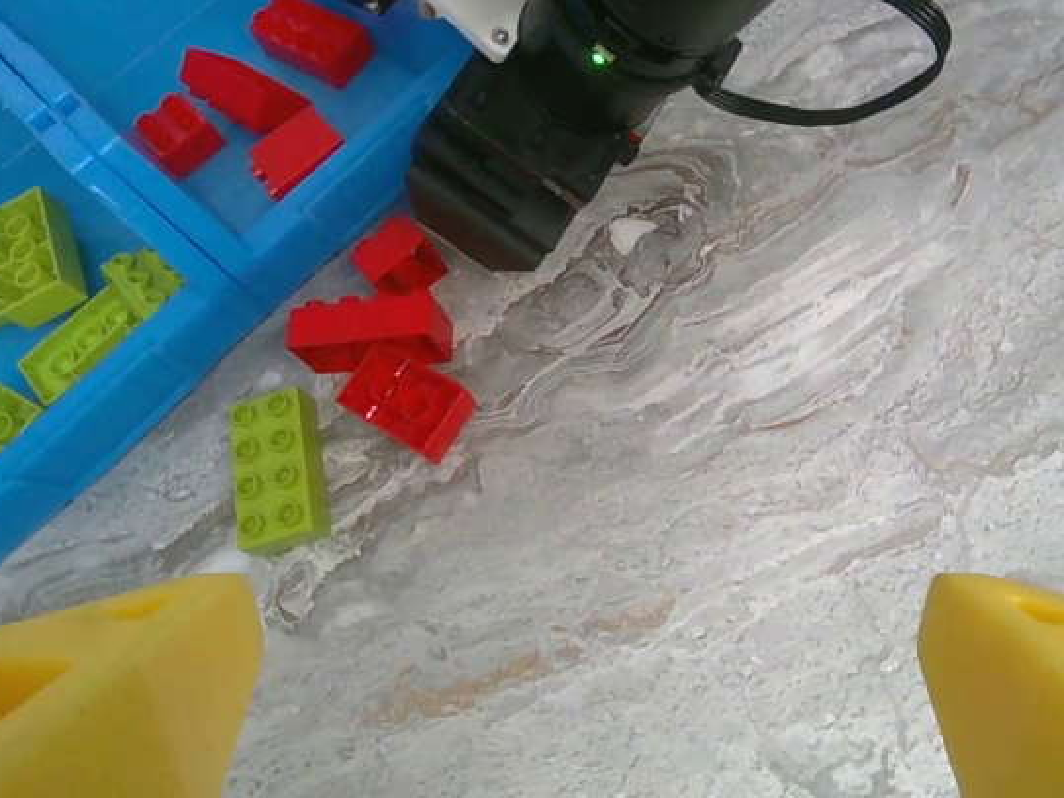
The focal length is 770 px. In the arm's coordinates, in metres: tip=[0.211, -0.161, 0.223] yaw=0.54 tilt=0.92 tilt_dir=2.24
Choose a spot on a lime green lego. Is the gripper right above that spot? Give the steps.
Lime green lego: at (277, 449)
Where the gripper would land: (684, 679)
Gap right in the picture ≈ -0.160 m
Gap up in the picture ≈ 0.085 m
Picture right, in the arm's axes = (cos(yaw), sin(yaw)) = (cos(0.54), sin(0.54)) = (0.858, 0.514)
Picture up, in the arm's axes = (-sin(yaw), cos(yaw)) = (-0.514, 0.858)
Move = gap right × picture right + gap up × picture up = -0.160 × (0.858, 0.514) + 0.085 × (-0.514, 0.858) = (-0.181, -0.009) m
Target = tip + move = (0.211, -0.161) + (-0.181, -0.009) = (0.030, -0.170) m
Distance to move = √((-0.181)² + (-0.009)²) = 0.181 m
Lined up (within 0.02 m)? 0.181 ≥ 0.02, so no
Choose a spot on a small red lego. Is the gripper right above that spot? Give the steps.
Small red lego: at (181, 140)
Where the gripper would land: (684, 679)
Gap right in the picture ≈ -0.243 m
Gap up in the picture ≈ 0.254 m
Picture right, in the arm's axes = (cos(yaw), sin(yaw)) = (cos(0.54), sin(0.54)) = (0.858, 0.514)
Picture up, in the arm's axes = (-sin(yaw), cos(yaw)) = (-0.514, 0.858)
Move = gap right × picture right + gap up × picture up = -0.243 × (0.858, 0.514) + 0.254 × (-0.514, 0.858) = (-0.339, 0.093) m
Target = tip + move = (0.211, -0.161) + (-0.339, 0.093) = (-0.128, -0.068) m
Distance to move = √((-0.339)² + 0.093²) = 0.352 m
Lined up (within 0.02 m)? 0.352 ≥ 0.02, so no
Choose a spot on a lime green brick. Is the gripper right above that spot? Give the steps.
Lime green brick: at (2, 414)
Where the gripper would land: (684, 679)
Gap right in the picture ≈ -0.294 m
Gap up in the picture ≈ 0.106 m
Picture right, in the arm's axes = (cos(yaw), sin(yaw)) = (cos(0.54), sin(0.54)) = (0.858, 0.514)
Picture up, in the arm's axes = (-sin(yaw), cos(yaw)) = (-0.514, 0.858)
Move = gap right × picture right + gap up × picture up = -0.294 × (0.858, 0.514) + 0.106 × (-0.514, 0.858) = (-0.307, -0.060) m
Target = tip + move = (0.211, -0.161) + (-0.307, -0.060) = (-0.096, -0.221) m
Distance to move = √((-0.307)² + (-0.060)²) = 0.313 m
Lined up (within 0.02 m)? 0.313 ≥ 0.02, so no
